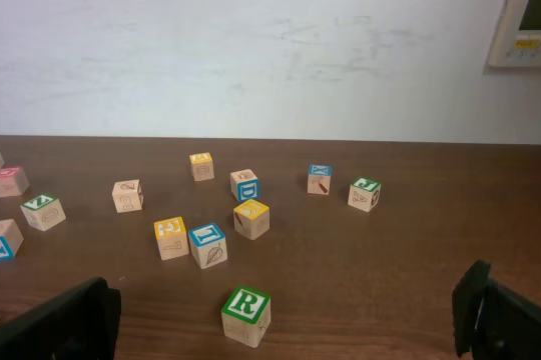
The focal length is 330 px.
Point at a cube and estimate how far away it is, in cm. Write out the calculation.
Pixel: (43, 210)
Edge pixels: (36, 197), (51, 227)
Apparent span = √((51 - 36)² + (227 - 197)²) = 34 px
True span ≈ 4.1 cm
Distance from the camera = focal length × true span / apparent span = 330 × 4.1 / 34 = 39.8 cm
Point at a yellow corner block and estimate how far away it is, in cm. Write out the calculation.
Pixel: (169, 228)
Edge pixels: (155, 231), (184, 224)
Apparent span = √((184 - 155)² + (231 - 224)²) = 30 px
True span ≈ 3.0 cm
Distance from the camera = focal length × true span / apparent span = 330 × 3.0 / 30 = 33.0 cm
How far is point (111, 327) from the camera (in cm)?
9.0
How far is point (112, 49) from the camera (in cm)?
55.7
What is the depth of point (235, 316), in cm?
25.1
